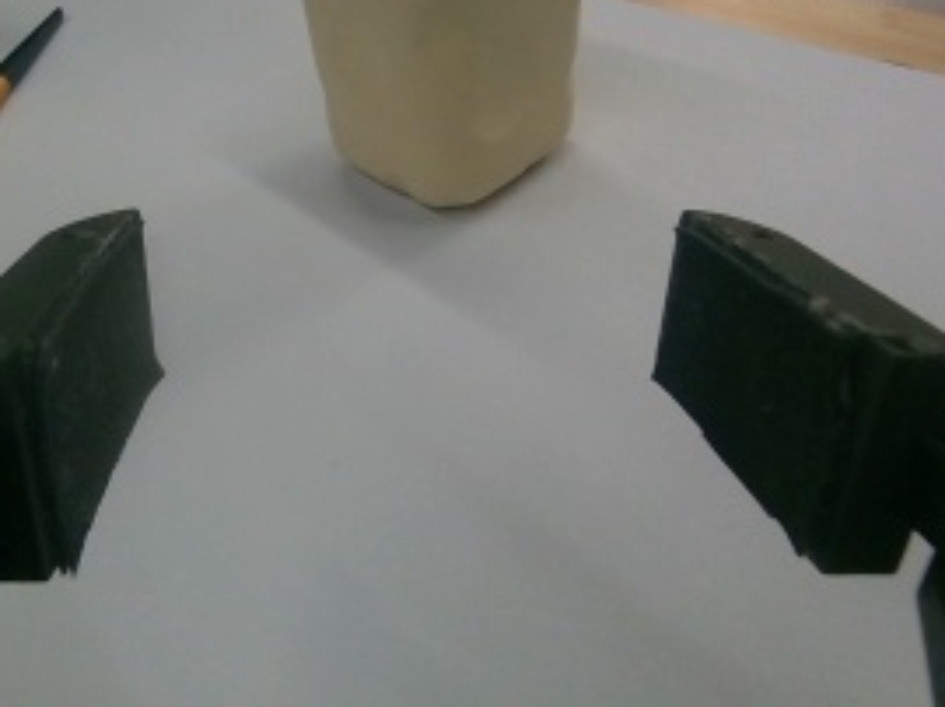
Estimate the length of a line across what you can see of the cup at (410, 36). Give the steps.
True span: about 9.7 cm
Edges: (309, 36), (575, 36)
Apparent span = 575 - 309 = 266 px
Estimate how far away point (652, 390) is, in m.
0.223
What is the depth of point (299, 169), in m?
0.337
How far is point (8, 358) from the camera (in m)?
0.071
